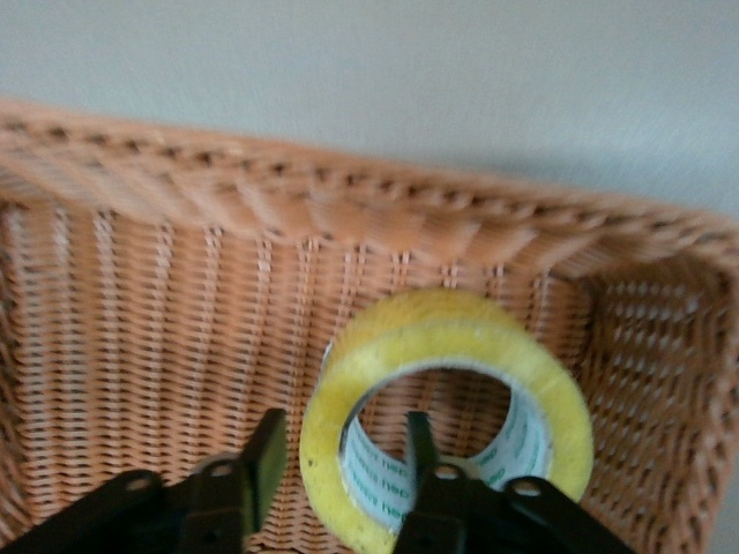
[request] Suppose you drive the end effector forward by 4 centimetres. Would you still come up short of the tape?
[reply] no
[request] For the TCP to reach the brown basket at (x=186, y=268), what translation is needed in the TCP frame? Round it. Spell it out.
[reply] eight centimetres to the left / six centimetres up / five centimetres forward
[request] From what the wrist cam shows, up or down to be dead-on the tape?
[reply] down
